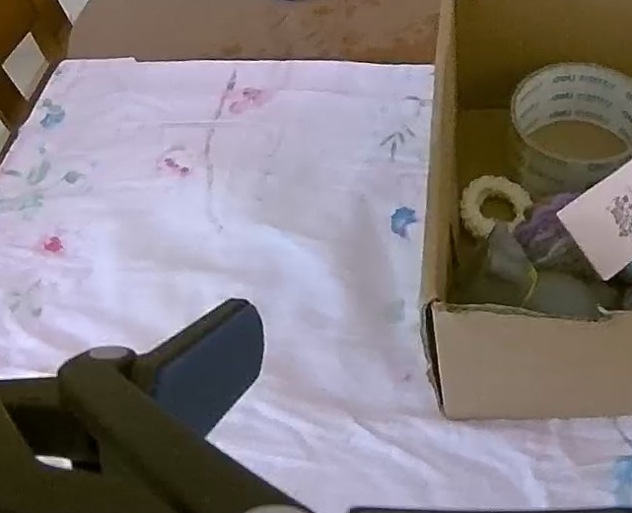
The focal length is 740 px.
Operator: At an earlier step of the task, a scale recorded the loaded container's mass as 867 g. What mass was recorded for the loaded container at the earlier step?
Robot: The recorded mass of the loaded container was 867 g.
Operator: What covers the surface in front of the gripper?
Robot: A pale cloth with a floral pattern
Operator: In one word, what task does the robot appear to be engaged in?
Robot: Sorting
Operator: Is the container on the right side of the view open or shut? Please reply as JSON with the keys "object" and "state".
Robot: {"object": "container", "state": "open"}
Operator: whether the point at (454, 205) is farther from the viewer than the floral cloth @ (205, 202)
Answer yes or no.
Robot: No
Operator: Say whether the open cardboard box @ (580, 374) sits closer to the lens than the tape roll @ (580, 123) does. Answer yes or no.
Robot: Yes
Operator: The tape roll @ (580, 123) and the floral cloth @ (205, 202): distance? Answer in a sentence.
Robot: The Euclidean distance from the tape roll @ (580, 123) to the floral cloth @ (205, 202) measures 23.5 centimeters.
